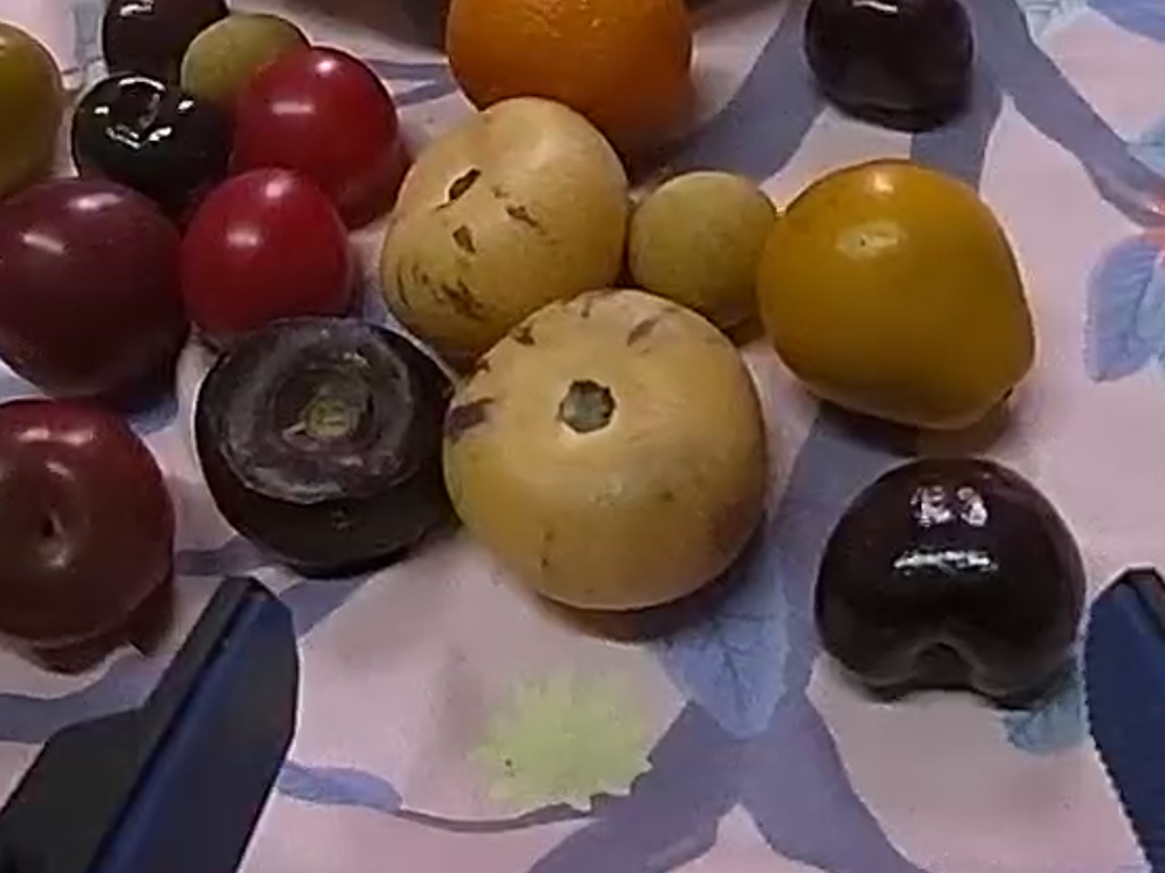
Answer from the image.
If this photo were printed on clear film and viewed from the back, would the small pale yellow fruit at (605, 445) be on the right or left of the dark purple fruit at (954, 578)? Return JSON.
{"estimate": "right"}
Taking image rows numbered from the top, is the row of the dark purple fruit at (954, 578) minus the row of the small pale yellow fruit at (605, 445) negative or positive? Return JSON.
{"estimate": "positive"}
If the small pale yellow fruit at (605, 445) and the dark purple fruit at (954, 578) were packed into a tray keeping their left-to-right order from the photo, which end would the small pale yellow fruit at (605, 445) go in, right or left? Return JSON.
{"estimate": "left"}
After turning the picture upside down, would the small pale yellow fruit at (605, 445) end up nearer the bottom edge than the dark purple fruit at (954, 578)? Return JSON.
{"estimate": "yes"}
